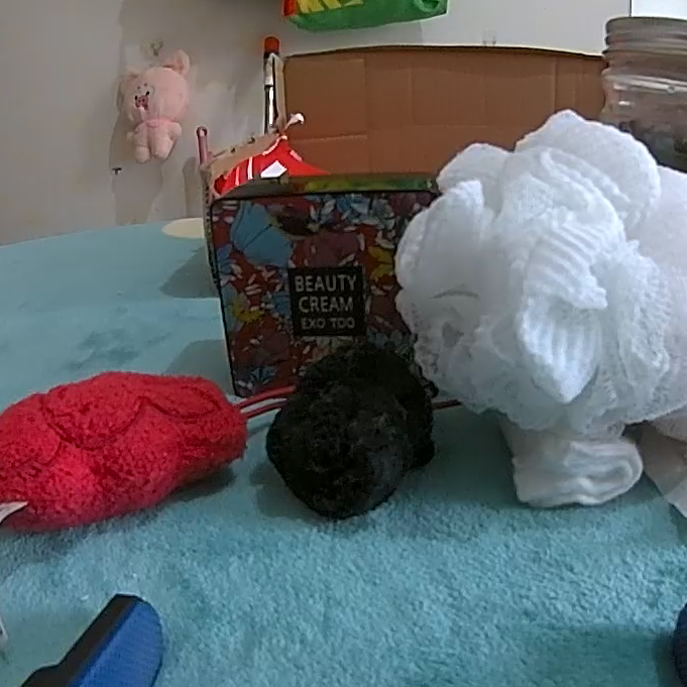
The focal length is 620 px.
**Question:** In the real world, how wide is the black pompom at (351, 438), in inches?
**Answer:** roughly 1.6 in

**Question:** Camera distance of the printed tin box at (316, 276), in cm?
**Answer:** roughly 17.9 cm

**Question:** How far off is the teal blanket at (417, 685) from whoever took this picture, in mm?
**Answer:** roughly 102 mm

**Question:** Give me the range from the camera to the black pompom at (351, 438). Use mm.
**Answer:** roughly 137 mm

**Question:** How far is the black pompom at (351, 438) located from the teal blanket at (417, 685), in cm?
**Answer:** roughly 5.7 cm

